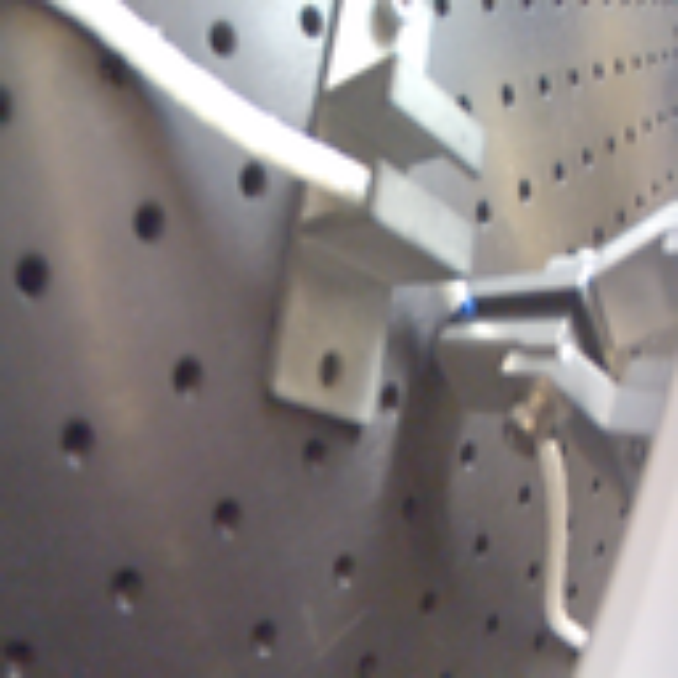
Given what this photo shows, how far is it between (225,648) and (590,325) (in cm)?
9.6

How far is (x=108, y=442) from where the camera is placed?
9.9 centimetres

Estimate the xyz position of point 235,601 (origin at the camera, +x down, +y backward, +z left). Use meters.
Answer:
(0.042, -0.115, 0.024)

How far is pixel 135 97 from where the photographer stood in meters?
0.100

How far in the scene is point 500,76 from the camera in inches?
6.65

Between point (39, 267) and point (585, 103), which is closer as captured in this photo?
point (39, 267)

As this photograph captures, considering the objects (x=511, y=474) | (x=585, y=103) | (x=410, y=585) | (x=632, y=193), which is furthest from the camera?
(x=632, y=193)

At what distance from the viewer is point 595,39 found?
8.41 inches

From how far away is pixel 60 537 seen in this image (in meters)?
0.093

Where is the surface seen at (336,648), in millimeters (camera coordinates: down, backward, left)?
(58, -133, 2)

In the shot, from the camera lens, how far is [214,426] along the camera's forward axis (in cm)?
11.2

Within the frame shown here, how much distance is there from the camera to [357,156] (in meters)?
0.126

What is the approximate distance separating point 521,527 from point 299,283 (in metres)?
0.109

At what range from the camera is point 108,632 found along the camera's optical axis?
0.098 meters

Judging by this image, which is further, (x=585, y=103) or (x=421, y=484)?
(x=585, y=103)

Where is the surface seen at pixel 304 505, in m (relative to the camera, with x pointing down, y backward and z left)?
(0.028, -0.126, 0.009)

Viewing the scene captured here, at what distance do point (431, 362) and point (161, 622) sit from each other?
86 millimetres

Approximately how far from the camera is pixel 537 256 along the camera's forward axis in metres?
0.182

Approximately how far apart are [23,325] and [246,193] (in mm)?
55

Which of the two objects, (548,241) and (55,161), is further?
(548,241)

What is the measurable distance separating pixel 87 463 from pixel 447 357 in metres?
0.083

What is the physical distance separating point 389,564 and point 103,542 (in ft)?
0.247

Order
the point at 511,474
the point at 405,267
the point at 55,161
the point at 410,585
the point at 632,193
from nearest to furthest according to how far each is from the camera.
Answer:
the point at 55,161, the point at 405,267, the point at 410,585, the point at 511,474, the point at 632,193
